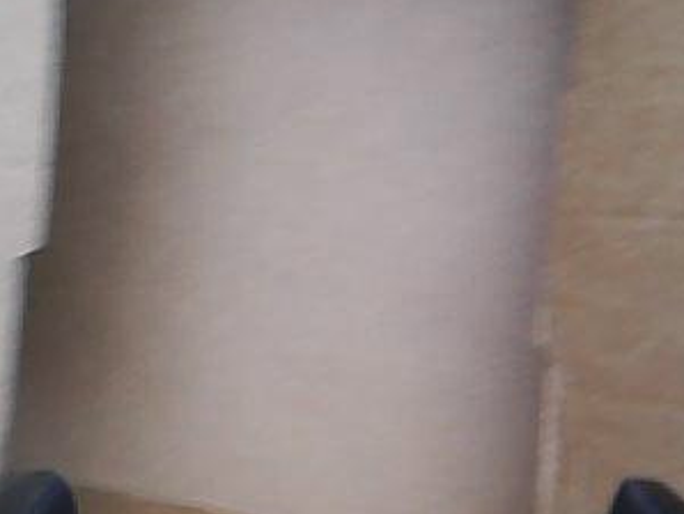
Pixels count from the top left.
Measured from the camera, the tray floor near (304, 198) is 30.0 centimeters away.
The tray floor near (304, 198) and the spot at (111, 508) sit about 9.4 centimeters from each other.
The distance from the camera to the spot at (269, 274) is 30.0 centimeters.
From where the picture was taken, the spot at (503, 143) is about 29.3 centimeters away.
In camera coordinates, the spot at (469, 505) has a depth of 29.0 centimeters.
The image puts the spot at (148, 386) at a depth of 30.4 centimeters.
